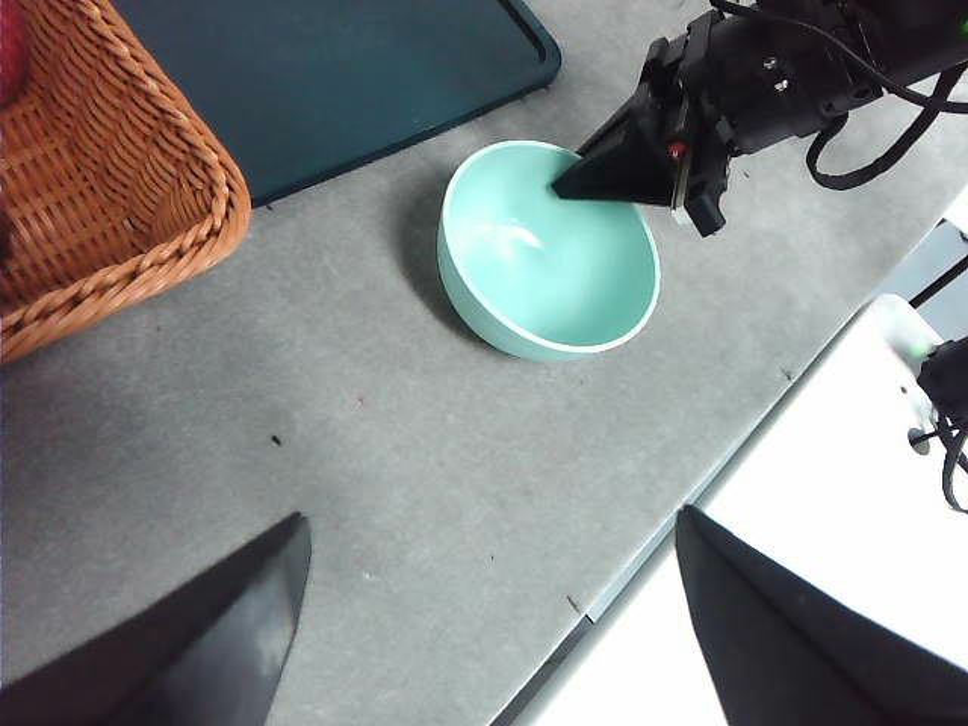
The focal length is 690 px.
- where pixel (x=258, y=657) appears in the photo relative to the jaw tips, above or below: Below
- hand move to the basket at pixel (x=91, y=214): Left by 0.179 meters, up by 0.027 meters, forward by 0.203 meters
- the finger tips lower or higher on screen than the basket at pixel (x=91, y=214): Lower
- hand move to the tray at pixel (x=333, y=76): Left by 0.093 meters, up by 0.087 meters, forward by 0.322 meters
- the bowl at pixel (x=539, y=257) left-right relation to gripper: Right
